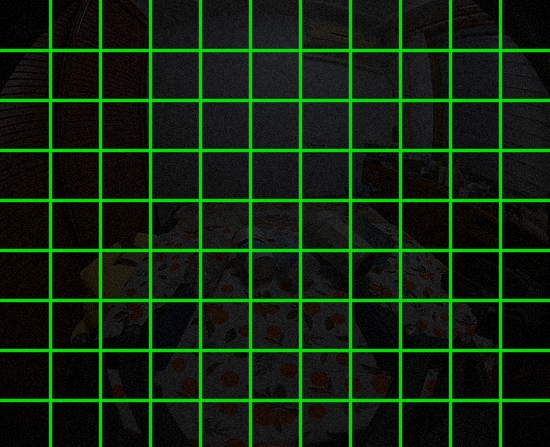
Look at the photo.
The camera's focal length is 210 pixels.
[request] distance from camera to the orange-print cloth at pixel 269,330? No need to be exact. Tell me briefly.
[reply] Its depth is about 0.3 m.
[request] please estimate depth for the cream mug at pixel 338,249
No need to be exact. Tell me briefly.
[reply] The depth is 0.3 m.
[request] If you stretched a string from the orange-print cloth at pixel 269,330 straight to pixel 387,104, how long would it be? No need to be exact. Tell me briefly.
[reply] The distance is about 2.8 m.
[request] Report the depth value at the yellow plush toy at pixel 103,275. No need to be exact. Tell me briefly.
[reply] Somewhere near 0.4 m.
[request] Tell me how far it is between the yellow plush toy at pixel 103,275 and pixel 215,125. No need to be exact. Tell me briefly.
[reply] My estimate is 1.9 m.
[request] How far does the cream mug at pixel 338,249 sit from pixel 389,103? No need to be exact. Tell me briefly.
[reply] I get 2.7 m.
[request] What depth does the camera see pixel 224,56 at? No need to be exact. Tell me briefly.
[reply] Looks like 1.6 m.
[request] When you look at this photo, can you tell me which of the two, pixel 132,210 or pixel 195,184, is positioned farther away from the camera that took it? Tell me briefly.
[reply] It's pixel 195,184.
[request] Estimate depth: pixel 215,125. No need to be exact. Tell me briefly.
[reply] Its depth is about 1.9 m.
